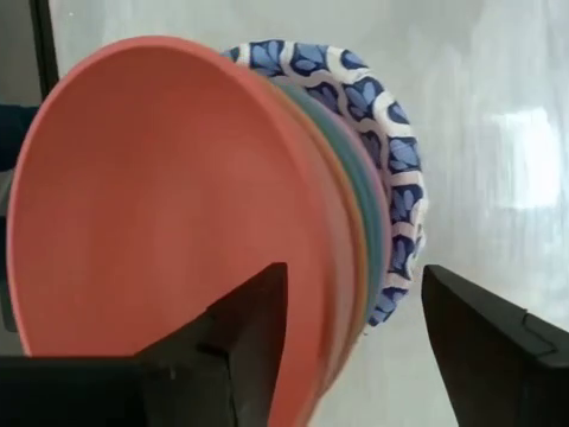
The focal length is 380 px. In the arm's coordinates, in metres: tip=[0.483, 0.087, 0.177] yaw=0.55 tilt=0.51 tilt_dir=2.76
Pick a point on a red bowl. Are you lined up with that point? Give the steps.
Red bowl: at (160, 203)
Where the gripper would land: (387, 261)
Offset right in the picture ≈ -0.116 m
Offset up in the picture ≈ 0.029 m
Picture right, in the arm's axes = (cos(yaw), sin(yaw)) = (cos(0.55), sin(0.55)) = (0.853, 0.523)
Picture up, in the arm's axes = (-sin(yaw), cos(yaw)) = (-0.523, 0.853)
Move = offset right × picture right + offset up × picture up = -0.116 × (0.853, 0.523) + 0.029 × (-0.523, 0.853) = (-0.114, -0.036) m
Target = tip + move = (0.483, 0.087) + (-0.114, -0.036) = (0.369, 0.051) m
Distance to move = √((-0.114)² + (-0.036)²) = 0.120 m
Lined up (within 0.02 m)? 0.120 ≥ 0.02, so no
